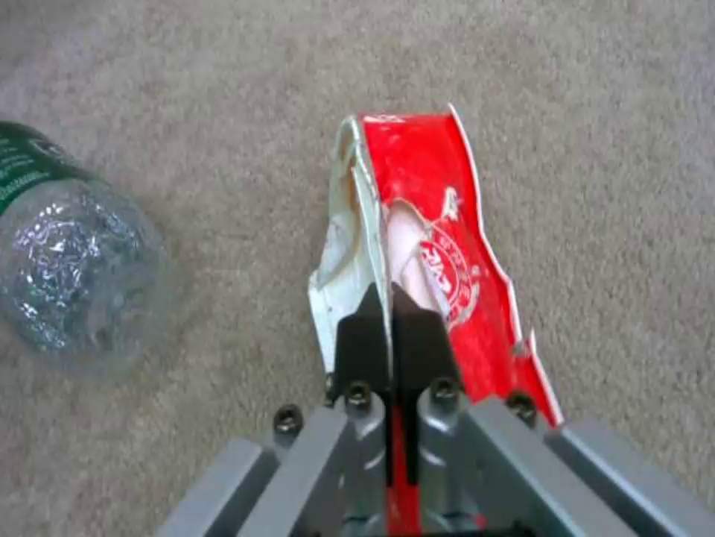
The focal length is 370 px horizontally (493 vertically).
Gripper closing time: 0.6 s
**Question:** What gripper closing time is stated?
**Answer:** 0.6 s

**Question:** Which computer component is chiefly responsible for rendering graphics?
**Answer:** The graphics processing unit (GPU)

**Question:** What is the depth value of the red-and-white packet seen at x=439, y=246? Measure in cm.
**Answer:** 14.8 cm

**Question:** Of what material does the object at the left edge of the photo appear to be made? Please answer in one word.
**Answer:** Plastic

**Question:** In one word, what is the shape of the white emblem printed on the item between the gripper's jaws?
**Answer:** Circular

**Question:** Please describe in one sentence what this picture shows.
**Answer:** A gripper holds a torn red and white packet above a greyish-beige carpet-like surface, with a clear plastic bottle bearing a green label lying to the left.

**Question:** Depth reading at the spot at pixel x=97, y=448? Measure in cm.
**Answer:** 15.8 cm

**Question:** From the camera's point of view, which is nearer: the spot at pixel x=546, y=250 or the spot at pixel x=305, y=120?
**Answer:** the spot at pixel x=546, y=250

